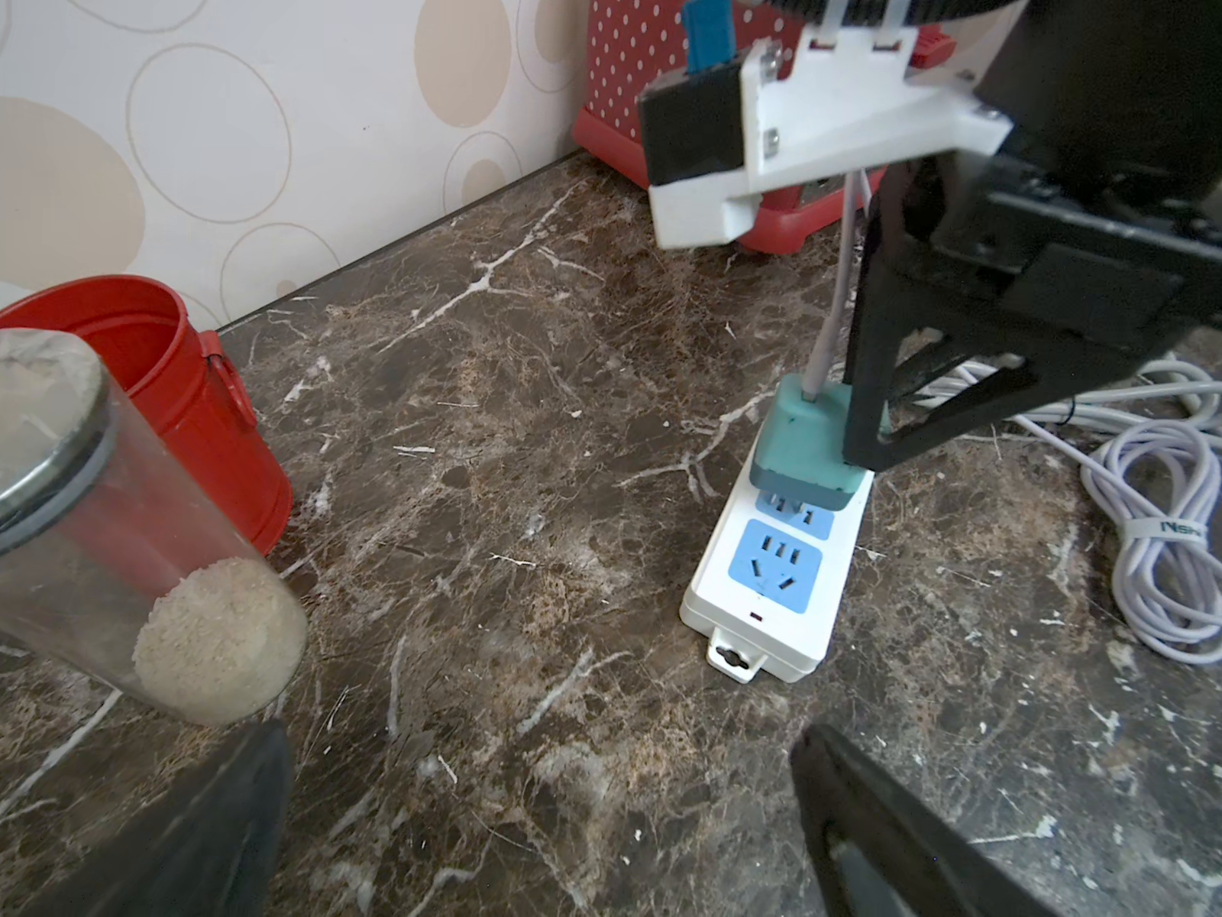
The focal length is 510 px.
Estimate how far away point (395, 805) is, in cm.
20.9
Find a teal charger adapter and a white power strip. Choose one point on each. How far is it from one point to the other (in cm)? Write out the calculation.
Teal charger adapter: at (800, 469), depth: about 21.3 cm
White power strip: at (765, 594), depth: about 22.4 cm
Difference in the image plane: about 5.2 cm
Depth difference = 22.4 - 21.3 = 1.1 cm
Distance = sqrt(difference in the image plane^2 + depth difference^2) = sqrt(5.2^2 + 1.1^2) = 5.3 cm
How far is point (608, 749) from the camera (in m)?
0.219
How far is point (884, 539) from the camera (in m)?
0.272
